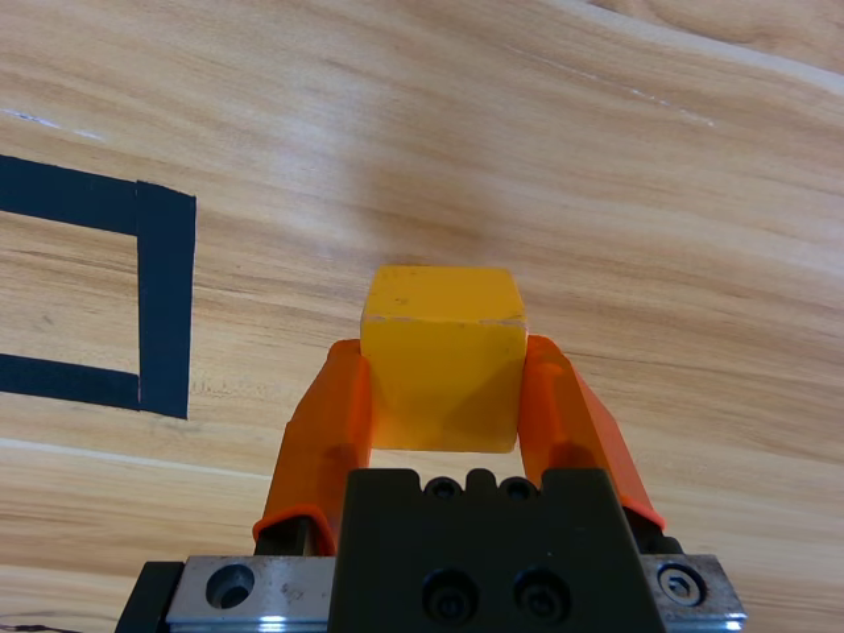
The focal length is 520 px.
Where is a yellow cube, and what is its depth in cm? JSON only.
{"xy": [443, 330], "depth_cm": 12.6}
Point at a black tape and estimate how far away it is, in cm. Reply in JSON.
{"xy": [156, 214], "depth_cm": 18.1}
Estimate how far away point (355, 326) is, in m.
0.208
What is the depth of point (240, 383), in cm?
21.9
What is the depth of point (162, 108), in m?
0.164
